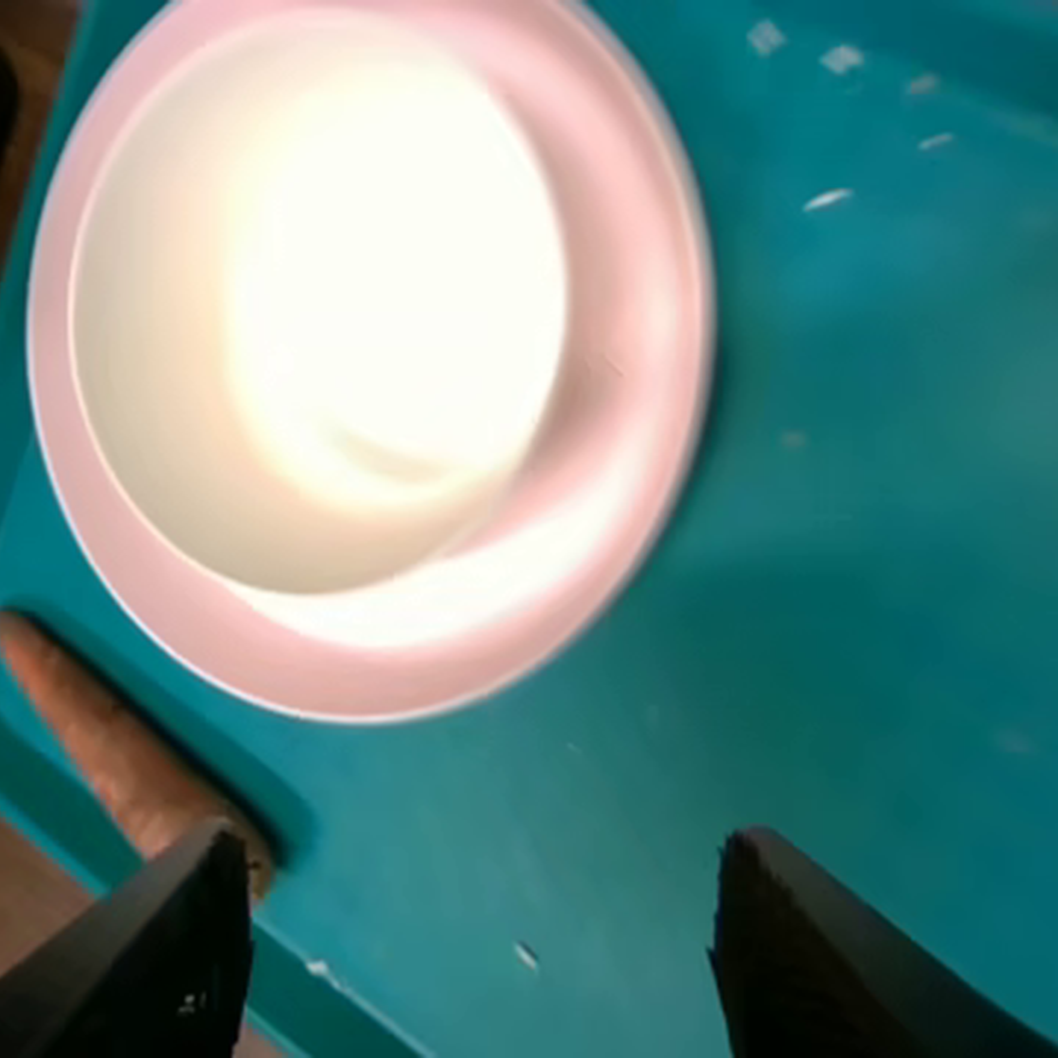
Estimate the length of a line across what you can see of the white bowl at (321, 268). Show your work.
Real size ~ 11.2 cm
Edge pixels: (74, 301), (565, 301)
Apparent size = 565 - 74 = 491 px
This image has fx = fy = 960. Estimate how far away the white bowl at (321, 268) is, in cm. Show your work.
Distance from the camera = focal length * real size / apparent size = 960 * 11.2 / 491 = 21.9 cm
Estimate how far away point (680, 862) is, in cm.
22.7
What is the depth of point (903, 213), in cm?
19.5
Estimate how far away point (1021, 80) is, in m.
0.185
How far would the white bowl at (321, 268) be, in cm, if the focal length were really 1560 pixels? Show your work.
Distance from the camera = focal length * real size / apparent size = 1560 * 11.2 / 491 = 35.6 cm
